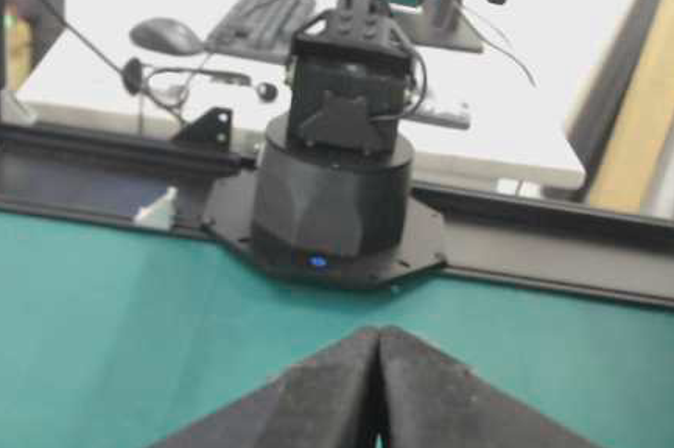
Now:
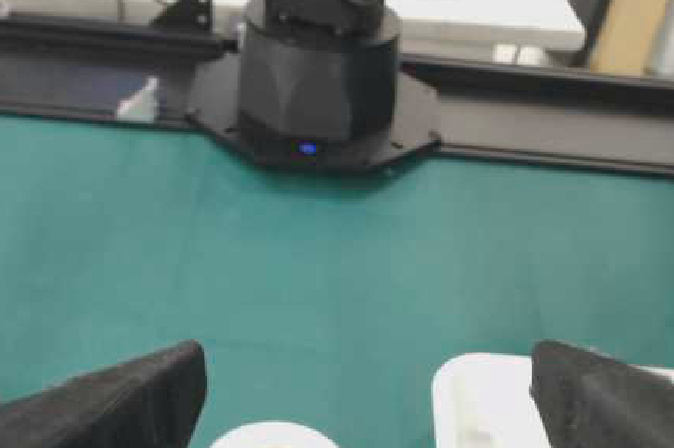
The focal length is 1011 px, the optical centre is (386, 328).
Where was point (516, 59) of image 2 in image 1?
[517, 193]
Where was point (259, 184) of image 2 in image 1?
[268, 293]
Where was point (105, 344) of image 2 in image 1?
[108, 438]
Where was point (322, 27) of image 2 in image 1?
[339, 148]
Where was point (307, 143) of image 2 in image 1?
[318, 257]
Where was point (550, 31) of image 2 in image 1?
[550, 169]
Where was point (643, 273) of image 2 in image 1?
[641, 399]
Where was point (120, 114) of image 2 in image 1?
[138, 220]
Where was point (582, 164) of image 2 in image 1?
[583, 292]
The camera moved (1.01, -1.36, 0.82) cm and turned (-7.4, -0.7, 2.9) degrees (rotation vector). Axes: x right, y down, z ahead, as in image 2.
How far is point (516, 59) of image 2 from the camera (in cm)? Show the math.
Match in image 1: (517, 193)
Lens distortion: small
Corrected for the turn = (517, 193) rotated by (7.4, 0.7, -2.9) degrees = (523, 50)
Shift in y = 50 - 59 = -9 px, too small to triangulate
Estimated depth ≈ 116.9 cm
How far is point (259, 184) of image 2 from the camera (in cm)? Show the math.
Match in image 1: (268, 293)
Lens distortion: small
Corrected for the turn = (268, 293) rotated by (7.4, 0.7, -2.9) degrees = (274, 167)
Shift in y = 167 - 184 = -17 px
Pixels from centre = 167 - 328 = -161 px
Depth = (focal length · move down - pixels from centre · move ahead) / shift = (1011 · (-1.36) - (-161) · 0.82) / (-17) = (-1374.96 - (-132.02)) / (-17) = -1242.94 / (-17) = 73.1 cm
